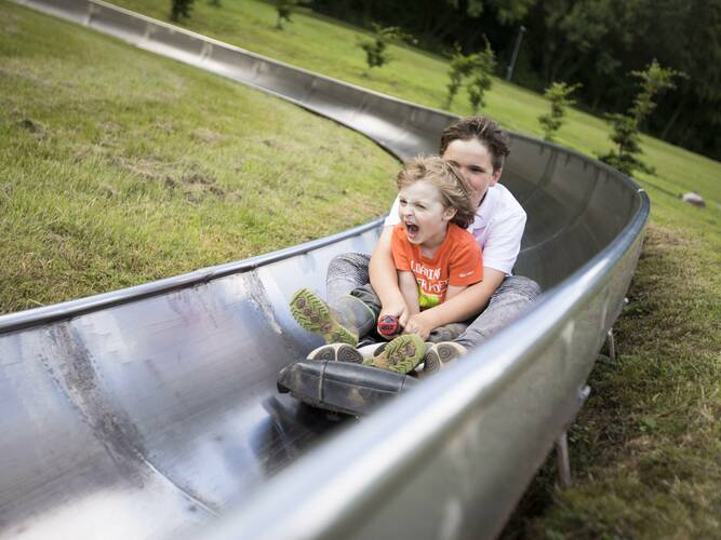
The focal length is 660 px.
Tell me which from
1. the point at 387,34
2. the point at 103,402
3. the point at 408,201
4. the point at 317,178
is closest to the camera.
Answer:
the point at 103,402

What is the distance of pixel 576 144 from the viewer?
20.2 metres

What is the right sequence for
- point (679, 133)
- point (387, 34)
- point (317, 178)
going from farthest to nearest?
point (679, 133)
point (387, 34)
point (317, 178)

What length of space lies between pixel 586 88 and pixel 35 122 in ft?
165

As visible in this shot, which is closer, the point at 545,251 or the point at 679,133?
the point at 545,251

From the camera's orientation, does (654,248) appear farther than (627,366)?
Yes

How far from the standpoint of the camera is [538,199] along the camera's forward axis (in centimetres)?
676

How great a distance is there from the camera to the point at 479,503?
120 cm

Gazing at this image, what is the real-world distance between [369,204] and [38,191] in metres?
3.52

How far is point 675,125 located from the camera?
167 feet

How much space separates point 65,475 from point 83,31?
14.4 meters

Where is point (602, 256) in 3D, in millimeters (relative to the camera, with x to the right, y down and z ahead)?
(826, -46, 2273)

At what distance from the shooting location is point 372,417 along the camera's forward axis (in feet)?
3.28

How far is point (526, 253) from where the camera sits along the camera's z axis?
552 centimetres

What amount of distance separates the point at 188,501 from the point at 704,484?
65.0 inches

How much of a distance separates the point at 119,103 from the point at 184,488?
23.6 feet

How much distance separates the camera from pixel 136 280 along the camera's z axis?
13.5 feet

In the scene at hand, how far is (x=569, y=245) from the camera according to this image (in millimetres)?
5358

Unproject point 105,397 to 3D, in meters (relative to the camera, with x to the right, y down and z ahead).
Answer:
(-0.96, 0.48, 2.50)

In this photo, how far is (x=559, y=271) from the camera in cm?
511

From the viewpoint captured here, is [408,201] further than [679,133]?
No

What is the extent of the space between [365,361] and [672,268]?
345 cm

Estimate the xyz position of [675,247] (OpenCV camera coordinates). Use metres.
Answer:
(2.92, -0.21, 6.20)
